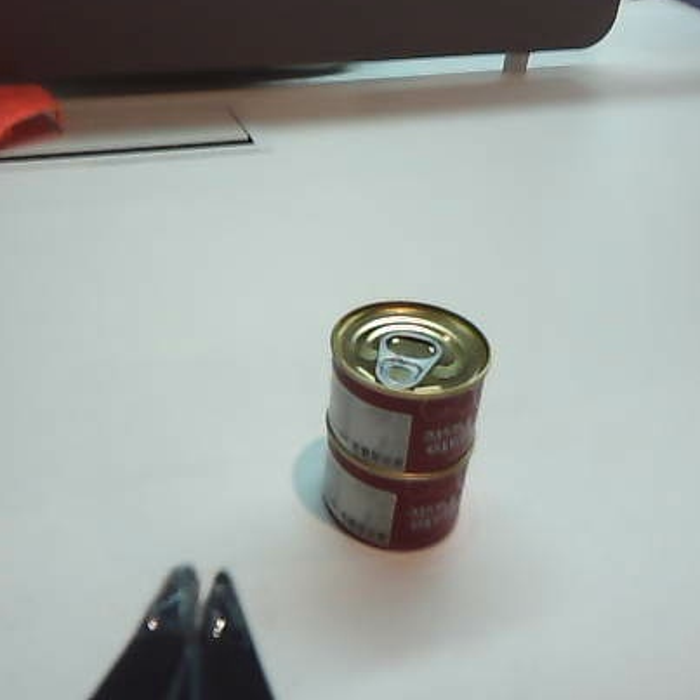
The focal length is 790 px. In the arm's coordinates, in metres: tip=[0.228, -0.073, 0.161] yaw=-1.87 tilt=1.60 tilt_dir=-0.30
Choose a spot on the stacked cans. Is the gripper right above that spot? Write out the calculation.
Stacked cans: at (407, 426)
Spot straight below the gripper: below the picture
Offset right in the picture ≈ 0.049 m
Offset up in the picture ≈ 0.137 m
Picture right, in the arm's axes = (cos(yaw), sin(yaw)) = (cos(-1.87), sin(-1.87)) = (-0.295, -0.956)
Picture up, in the arm's axes = (-sin(yaw), cos(yaw)) = (0.956, -0.295)
Move = offset right × picture right + offset up × picture up = 0.049 × (-0.295, -0.956) + 0.137 × (0.956, -0.295) = (0.117, -0.087) m
Target = tip + move = (0.228, -0.073) + (0.117, -0.087) = (0.345, -0.160) m
Length of the move = √(0.117² + (-0.087)²) = 0.146 m
Lined up (within 0.02 m)? 0.146 ≥ 0.02, so no
